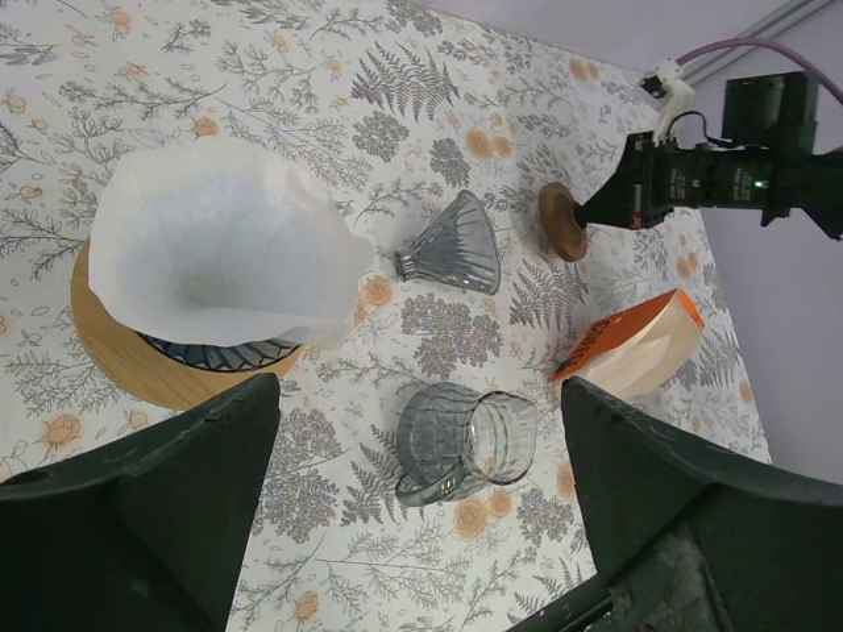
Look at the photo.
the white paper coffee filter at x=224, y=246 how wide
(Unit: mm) 113
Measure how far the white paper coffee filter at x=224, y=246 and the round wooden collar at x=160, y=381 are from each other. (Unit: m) 0.073
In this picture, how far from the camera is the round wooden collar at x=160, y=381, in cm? 25.0
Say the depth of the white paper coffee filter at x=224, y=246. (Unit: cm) 24.9
